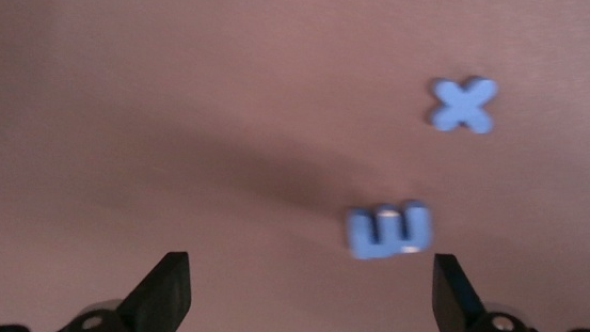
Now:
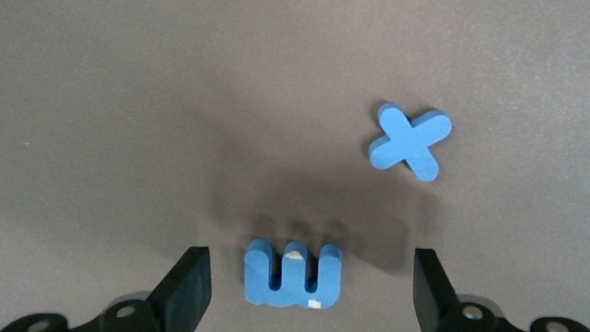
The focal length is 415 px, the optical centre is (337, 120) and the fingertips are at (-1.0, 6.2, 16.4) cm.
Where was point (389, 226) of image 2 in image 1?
[461, 176]
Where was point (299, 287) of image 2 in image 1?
[396, 238]
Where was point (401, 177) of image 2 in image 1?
[462, 134]
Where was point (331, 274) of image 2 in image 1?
[420, 223]
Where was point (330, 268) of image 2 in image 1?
[417, 218]
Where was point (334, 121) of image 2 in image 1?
[399, 101]
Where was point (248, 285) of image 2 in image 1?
[353, 245]
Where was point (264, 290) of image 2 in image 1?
[368, 246]
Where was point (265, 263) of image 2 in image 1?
[363, 225]
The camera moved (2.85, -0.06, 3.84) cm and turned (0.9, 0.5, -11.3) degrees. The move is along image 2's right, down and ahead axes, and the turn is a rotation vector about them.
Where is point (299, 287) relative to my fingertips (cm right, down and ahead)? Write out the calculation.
In image 1: (396, 238)
Lens distortion: small
Without the rotation = (396, 238) rotated by (-0.9, -0.5, 11.3) degrees = (368, 254)
Disparity in x = 368 - 299 = 69 px
Pixels from centre = 368 - 337 = 31 px
Depth = (focal length * move right - pixels from centre * move ahead) / disparity = (415 * 2.85 - 31 * 3.84) / 69 = (1182.75 - 119.04) / 69 = 1063.71 / 69 = 15.4 cm
Right of the camera = (x - centre x) * depth / focal length = (299 - 337) * 15.4 / 415 = -1.4 cm
Down from the camera = (y - centre y) * depth / focal length = (287 - 120) * 15.4 / 415 = 6.2 cm
From the fingertips = (right, down, depth) - fingertips = (-1.4, 6.2, 15.4) - (-1.0, 6.2, 16.4) = (-0.4, 0.0, -1.0) cm
Would closing now pinch that exact spot? yes
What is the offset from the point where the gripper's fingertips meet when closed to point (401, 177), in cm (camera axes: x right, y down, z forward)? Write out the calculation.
In image 1: (462, 134)
Lens distortion: small
Without the rotation = (462, 134) rotated by (-0.9, -0.5, 11.3) degrees = (452, 164)
Disparity in x = 452 - 401 = 51 px
Pixels from centre = 452 - 337 = 115 px
Depth = (focal length * move right - pixels from centre * move ahead) / disparity = (415 * 2.85 - 115 * 3.84) / 51 = (1182.75 - 441.6) / 51 = 741.15 / 51 = 14.5 cm
Right of the camera = (x - centre x) * depth / focal length = (401 - 337) * 14.5 / 415 = 2.2 cm
Down from the camera = (y - centre y) * depth / focal length = (177 - 120) * 14.5 / 415 = 2.0 cm
From the fingertips = (right, down, depth) - fingertips = (2.2, 2.0, 14.5) - (-1.0, 6.2, 16.4) = (3.2, -4.2, -1.9) cm
Would closing now pinch that exact spot? no
